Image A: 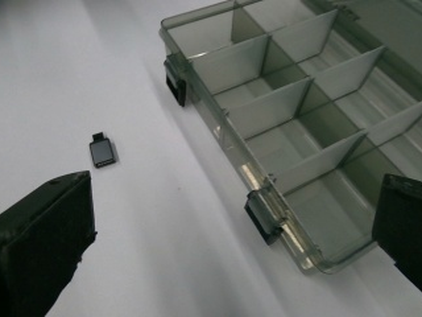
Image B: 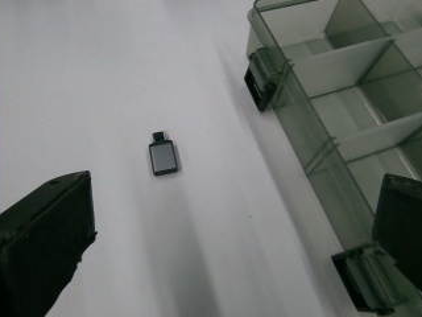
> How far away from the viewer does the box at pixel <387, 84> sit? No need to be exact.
17 centimetres
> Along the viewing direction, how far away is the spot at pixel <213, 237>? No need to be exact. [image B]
15 centimetres
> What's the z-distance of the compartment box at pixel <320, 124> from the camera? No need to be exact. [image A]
19 centimetres
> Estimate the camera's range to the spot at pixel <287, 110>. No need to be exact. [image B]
16 centimetres
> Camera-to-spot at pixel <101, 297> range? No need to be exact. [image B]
14 centimetres
